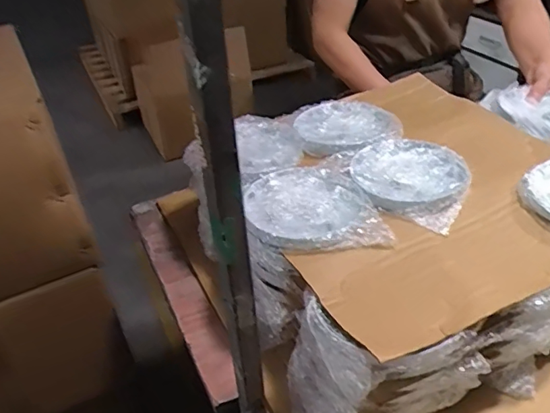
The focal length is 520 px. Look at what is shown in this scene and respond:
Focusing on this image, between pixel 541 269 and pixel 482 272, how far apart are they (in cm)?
5.3

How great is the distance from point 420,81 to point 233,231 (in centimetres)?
54.5

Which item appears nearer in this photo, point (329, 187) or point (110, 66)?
point (329, 187)

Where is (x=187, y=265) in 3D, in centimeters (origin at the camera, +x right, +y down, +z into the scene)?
(-12.4, 8.3, 73.5)

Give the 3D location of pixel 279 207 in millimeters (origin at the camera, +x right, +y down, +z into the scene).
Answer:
(5, 1, 591)

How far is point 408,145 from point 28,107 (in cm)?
47.9

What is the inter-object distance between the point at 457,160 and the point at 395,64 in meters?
0.502

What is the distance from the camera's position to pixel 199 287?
700 millimetres

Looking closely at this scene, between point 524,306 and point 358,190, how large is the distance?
213mm

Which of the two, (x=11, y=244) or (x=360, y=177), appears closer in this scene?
(x=360, y=177)

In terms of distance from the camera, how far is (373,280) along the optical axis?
50.3 cm

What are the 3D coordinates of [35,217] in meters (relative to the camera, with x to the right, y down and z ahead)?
(-0.357, 0.017, 0.777)

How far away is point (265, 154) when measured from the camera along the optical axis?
67.8 cm

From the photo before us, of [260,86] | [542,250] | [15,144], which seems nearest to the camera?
[542,250]

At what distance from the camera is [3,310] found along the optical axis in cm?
84.1

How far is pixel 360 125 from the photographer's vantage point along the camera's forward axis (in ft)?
2.392

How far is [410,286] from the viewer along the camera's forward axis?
19.44 inches

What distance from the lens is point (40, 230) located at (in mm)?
793

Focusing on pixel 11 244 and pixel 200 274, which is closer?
pixel 200 274

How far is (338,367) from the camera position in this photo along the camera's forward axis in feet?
1.470

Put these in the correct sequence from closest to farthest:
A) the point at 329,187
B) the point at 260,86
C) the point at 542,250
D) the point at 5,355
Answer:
the point at 542,250, the point at 329,187, the point at 5,355, the point at 260,86

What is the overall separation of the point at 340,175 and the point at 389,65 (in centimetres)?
54.1

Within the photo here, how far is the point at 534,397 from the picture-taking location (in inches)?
20.82
